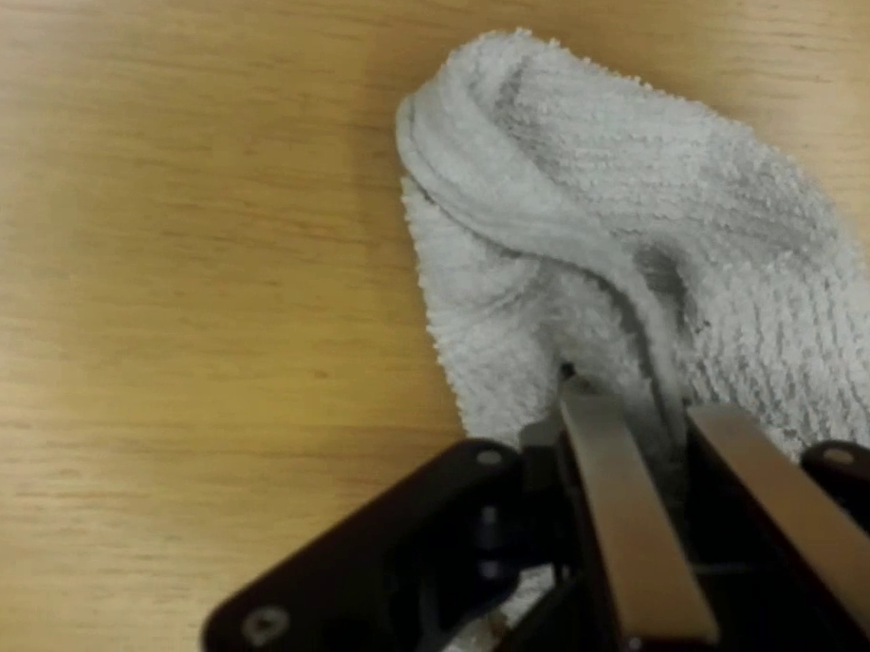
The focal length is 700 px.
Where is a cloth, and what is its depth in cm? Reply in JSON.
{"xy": [640, 254], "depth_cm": 15.3}
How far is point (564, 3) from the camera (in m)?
0.176
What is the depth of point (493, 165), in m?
0.149
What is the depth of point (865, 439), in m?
0.146
